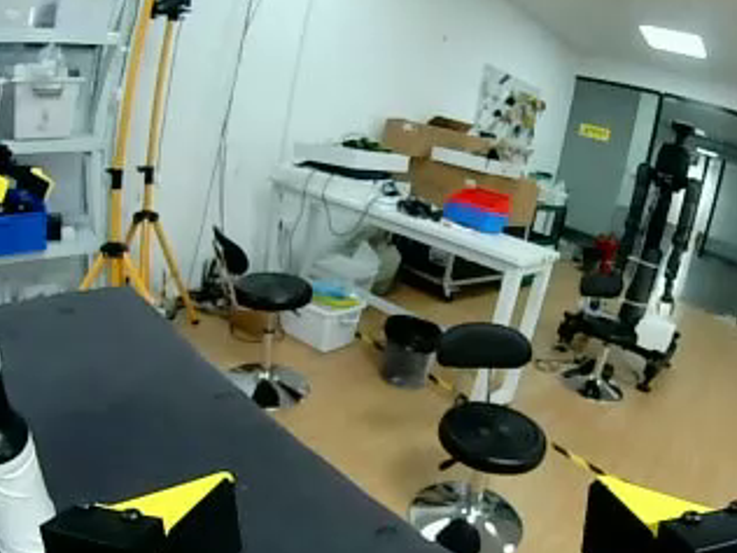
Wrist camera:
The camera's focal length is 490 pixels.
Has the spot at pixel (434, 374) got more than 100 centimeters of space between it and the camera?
Yep.
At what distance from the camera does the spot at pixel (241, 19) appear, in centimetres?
241
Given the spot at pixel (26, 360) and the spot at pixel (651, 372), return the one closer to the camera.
spot at pixel (26, 360)
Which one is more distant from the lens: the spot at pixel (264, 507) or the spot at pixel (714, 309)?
spot at pixel (714, 309)
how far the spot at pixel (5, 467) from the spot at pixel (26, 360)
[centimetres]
39
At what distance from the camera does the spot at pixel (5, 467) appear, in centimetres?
25
